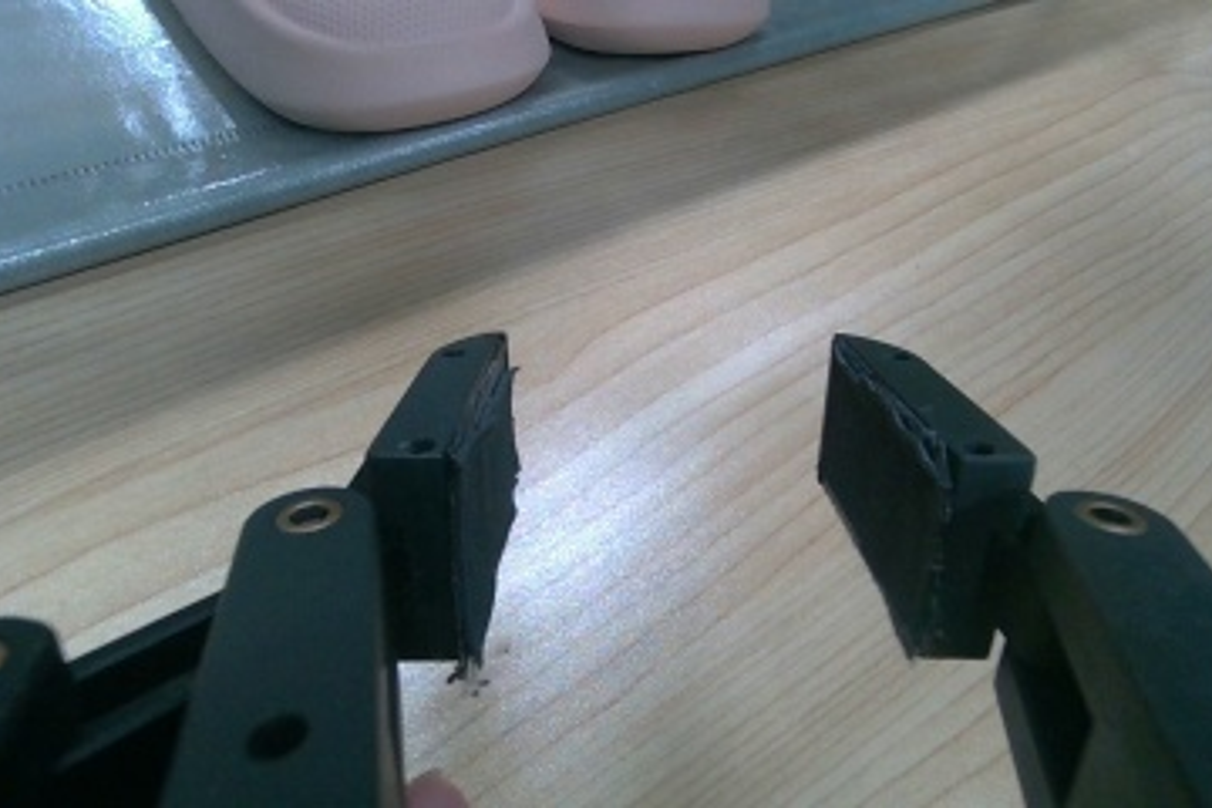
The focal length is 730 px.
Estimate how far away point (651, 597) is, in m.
0.15
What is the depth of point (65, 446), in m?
0.14
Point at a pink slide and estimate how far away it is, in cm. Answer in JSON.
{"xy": [361, 65], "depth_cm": 17.4}
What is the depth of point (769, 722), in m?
0.14
